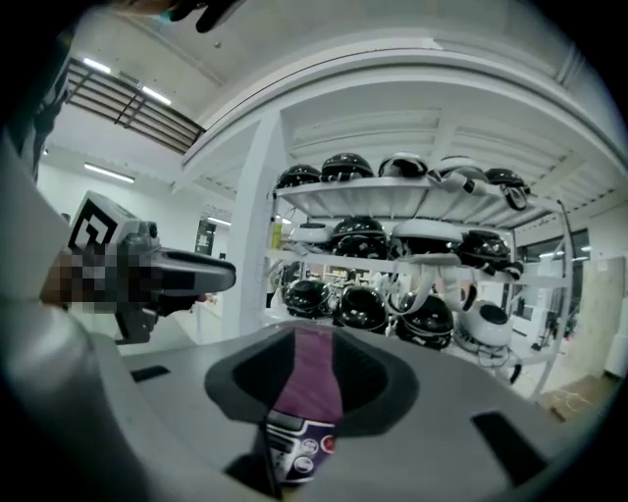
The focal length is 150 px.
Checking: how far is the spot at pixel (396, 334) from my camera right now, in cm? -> 71.9 cm
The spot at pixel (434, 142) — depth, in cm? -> 113.7 cm
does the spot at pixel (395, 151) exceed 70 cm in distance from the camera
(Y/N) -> Y
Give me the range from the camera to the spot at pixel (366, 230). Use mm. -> 687 mm
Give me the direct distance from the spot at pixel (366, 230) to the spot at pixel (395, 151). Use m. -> 1.554 m
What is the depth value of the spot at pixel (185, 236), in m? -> 3.127 m
